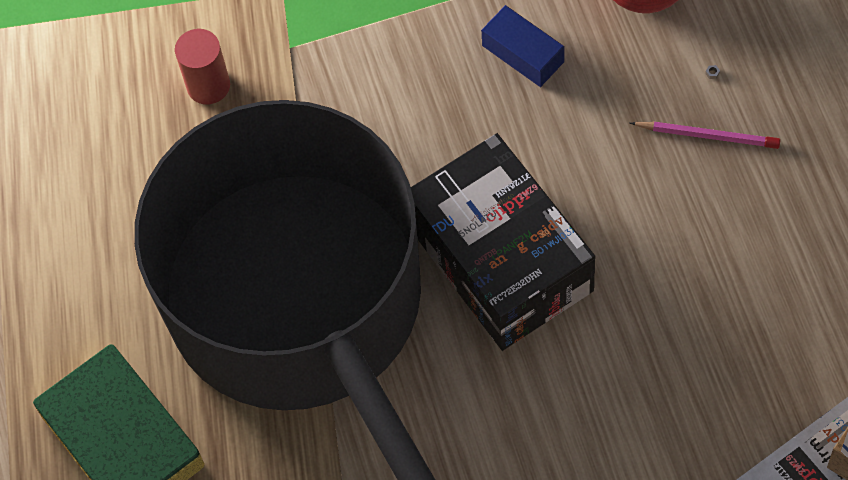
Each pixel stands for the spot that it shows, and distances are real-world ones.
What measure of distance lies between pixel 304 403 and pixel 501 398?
14.4 cm

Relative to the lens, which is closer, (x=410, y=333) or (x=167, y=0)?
(x=410, y=333)

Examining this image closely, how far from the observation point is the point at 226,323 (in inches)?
63.05

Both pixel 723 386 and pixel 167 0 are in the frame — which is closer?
pixel 723 386

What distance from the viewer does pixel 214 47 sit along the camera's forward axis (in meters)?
1.64

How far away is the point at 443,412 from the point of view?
5.143 feet

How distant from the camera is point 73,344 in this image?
1.61 meters

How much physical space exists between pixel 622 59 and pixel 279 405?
0.39 m

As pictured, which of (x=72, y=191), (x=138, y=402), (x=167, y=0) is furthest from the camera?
(x=167, y=0)

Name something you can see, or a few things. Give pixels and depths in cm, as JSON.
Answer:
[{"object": "box", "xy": [501, 241], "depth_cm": 155.2}, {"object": "cylinder", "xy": [202, 66], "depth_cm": 163.5}]

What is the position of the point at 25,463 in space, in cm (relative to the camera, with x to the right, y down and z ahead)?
(-29.2, 16.4, 156.8)

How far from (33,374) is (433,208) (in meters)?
0.33

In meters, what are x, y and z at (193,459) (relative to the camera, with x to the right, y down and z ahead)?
(-0.165, 0.157, 1.532)

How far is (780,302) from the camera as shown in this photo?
62.56 inches

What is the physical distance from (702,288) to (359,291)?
257 millimetres

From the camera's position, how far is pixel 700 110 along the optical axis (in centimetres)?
166.2

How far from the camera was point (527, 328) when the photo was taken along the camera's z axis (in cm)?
157.8

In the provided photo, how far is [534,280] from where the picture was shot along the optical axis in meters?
1.54
